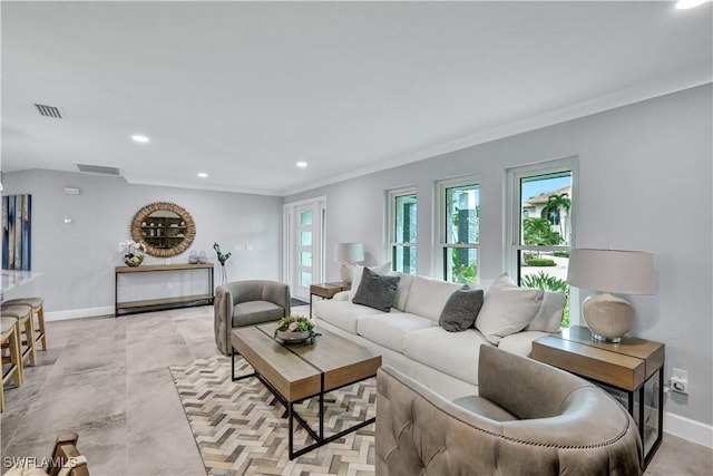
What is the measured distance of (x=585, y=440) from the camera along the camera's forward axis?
0.91 m

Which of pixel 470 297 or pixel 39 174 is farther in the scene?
pixel 39 174

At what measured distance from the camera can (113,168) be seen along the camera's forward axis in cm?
486

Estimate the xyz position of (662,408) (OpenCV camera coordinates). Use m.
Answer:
(1.95, 1.09, 2.10)

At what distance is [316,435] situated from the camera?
2100 millimetres

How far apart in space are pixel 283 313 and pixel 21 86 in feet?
9.67

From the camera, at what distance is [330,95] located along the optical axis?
2.44 meters

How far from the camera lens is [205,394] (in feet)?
8.86

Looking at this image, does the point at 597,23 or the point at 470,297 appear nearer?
the point at 597,23

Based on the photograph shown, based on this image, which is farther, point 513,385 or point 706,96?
point 706,96

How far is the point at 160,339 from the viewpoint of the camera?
4137 mm

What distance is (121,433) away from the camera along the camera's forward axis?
2182mm

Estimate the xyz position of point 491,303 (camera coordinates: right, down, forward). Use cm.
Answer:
(111, 54, 269)

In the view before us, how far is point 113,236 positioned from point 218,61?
495cm

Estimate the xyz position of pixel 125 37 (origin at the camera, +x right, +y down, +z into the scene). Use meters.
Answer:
(-1.20, -1.04, 1.71)

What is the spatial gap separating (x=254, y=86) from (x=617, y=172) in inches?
107

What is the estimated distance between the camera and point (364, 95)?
8.03ft

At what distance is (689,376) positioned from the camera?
214cm

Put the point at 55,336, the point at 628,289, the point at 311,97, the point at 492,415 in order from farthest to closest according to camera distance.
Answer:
the point at 55,336
the point at 311,97
the point at 628,289
the point at 492,415

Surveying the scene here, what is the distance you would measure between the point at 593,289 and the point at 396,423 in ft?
5.12

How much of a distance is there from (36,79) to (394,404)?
293cm

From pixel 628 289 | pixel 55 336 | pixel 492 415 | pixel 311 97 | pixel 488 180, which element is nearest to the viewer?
pixel 492 415

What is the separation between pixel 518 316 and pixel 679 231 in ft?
3.79
